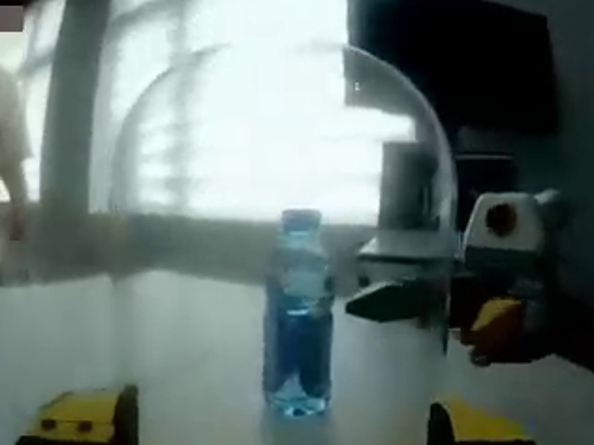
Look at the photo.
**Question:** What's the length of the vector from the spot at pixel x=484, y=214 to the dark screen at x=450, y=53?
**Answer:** 0.77 metres.

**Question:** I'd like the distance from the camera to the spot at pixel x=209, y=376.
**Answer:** 0.46 metres.

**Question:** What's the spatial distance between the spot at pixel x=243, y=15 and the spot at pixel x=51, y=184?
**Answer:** 1.74 metres.

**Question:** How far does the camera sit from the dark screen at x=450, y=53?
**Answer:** 0.90 metres.

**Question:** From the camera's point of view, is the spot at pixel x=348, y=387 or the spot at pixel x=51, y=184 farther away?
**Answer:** The spot at pixel x=51, y=184.

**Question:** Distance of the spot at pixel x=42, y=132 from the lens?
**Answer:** 2.45 metres.

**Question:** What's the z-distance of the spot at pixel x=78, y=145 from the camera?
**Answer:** 2.20 metres.

